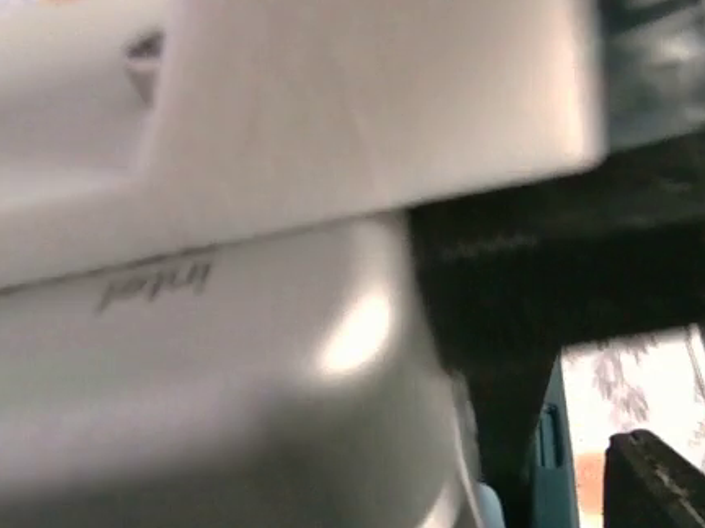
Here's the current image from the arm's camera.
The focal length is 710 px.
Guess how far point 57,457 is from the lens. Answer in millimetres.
35
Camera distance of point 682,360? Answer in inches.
13.5
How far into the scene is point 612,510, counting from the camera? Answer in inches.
3.6
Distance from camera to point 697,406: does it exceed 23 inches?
nope
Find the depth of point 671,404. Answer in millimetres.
334
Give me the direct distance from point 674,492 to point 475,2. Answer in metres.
0.058
